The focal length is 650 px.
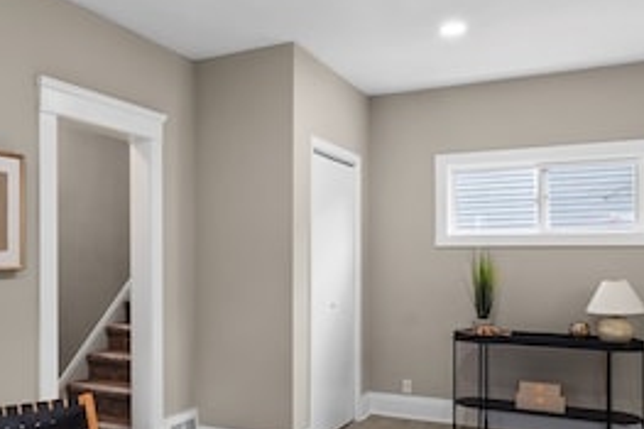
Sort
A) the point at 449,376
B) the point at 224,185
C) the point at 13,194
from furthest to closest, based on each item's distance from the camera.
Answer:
the point at 449,376 > the point at 224,185 > the point at 13,194

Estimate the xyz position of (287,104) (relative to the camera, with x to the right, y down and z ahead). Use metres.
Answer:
(-0.26, -0.70, 4.25)

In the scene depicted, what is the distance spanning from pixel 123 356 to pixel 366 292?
2.10 meters

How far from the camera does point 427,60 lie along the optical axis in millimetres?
4766

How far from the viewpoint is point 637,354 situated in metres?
4.93

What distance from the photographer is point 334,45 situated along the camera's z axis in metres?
4.36

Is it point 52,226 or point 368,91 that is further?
point 368,91

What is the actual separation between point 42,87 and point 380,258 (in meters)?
3.28

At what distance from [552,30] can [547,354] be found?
2.34 m

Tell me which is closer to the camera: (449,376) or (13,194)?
(13,194)

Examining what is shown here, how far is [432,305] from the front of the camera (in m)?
5.43

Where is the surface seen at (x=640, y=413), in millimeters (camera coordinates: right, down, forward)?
(2201, 1425, 4858)

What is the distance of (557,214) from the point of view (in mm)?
5214

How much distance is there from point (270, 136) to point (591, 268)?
2609 millimetres

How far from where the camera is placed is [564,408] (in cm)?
480

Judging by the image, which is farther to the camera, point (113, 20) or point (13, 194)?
point (113, 20)

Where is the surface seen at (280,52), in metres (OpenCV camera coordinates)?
(-0.31, -1.04, 4.30)

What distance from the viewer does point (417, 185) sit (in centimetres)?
556

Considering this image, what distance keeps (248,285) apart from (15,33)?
2.10m

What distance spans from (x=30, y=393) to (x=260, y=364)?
63.2 inches

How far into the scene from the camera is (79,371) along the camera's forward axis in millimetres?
4904

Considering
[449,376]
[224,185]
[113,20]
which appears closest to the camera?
[113,20]

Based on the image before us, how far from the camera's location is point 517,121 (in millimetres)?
5322
